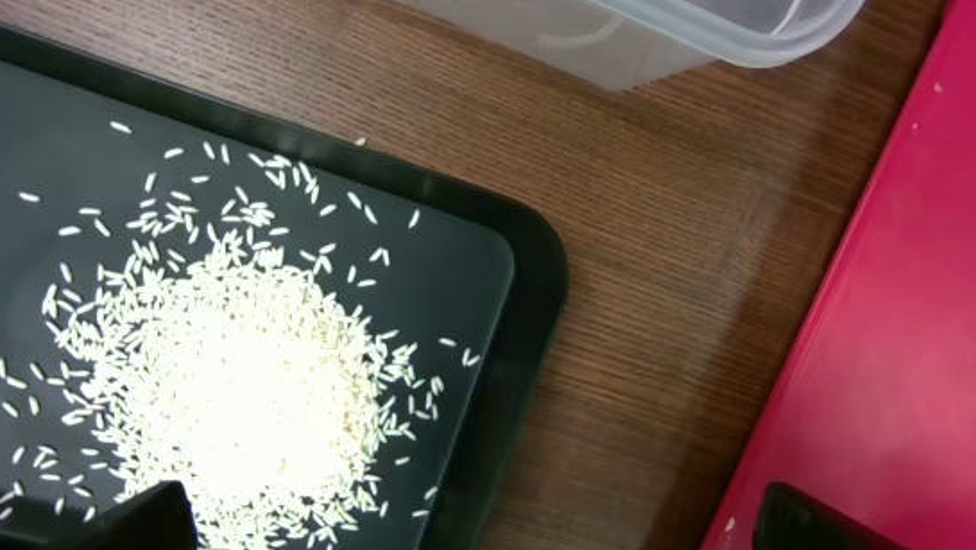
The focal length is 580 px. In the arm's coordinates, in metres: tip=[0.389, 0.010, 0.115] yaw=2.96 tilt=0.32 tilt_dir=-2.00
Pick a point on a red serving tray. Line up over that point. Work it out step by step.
Red serving tray: pixel (905, 423)
Where the gripper would land: (449, 348)
Error right in the image ≈ 0.192 m
Error up in the image ≈ -0.036 m
Image right, in the arm's axes = (cos(yaw), sin(yaw)) = (cos(2.96), sin(2.96)) = (-0.984, 0.181)
Image up, in the arm's axes = (-sin(yaw), cos(yaw)) = (-0.181, -0.984)
Move = error right × image right + error up × image up = 0.192 × (-0.984, 0.181) + (-0.036) × (-0.181, -0.984) = (-0.182, 0.070) m
New position = tip + move = (0.389, 0.010) + (-0.182, 0.070) = (0.207, 0.080) m
Length of the move = √((-0.182)² + 0.070²) = 0.195 m
Already lined up (within 0.02 m)? 0.195 ≥ 0.02, so no
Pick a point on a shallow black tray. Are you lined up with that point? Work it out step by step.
Shallow black tray: pixel (448, 197)
Where the gripper would land: (449, 348)
Error right in the image ≈ 0.000 m
Error up in the image ≈ 0.054 m
Image right, in the arm's axes = (cos(yaw), sin(yaw)) = (cos(2.96), sin(2.96)) = (-0.984, 0.181)
Image up, in the arm's axes = (-sin(yaw), cos(yaw)) = (-0.181, -0.984)
Move = error right × image right + error up × image up = 0.000 × (-0.984, 0.181) + 0.054 × (-0.181, -0.984) = (-0.010, -0.053) m
New position = tip + move = (0.389, 0.010) + (-0.010, -0.053) = (0.379, -0.043) m
Length of the move = √((-0.010)² + (-0.053)²) = 0.054 m
Lined up (within 0.02 m)? 0.054 ≥ 0.02, so no
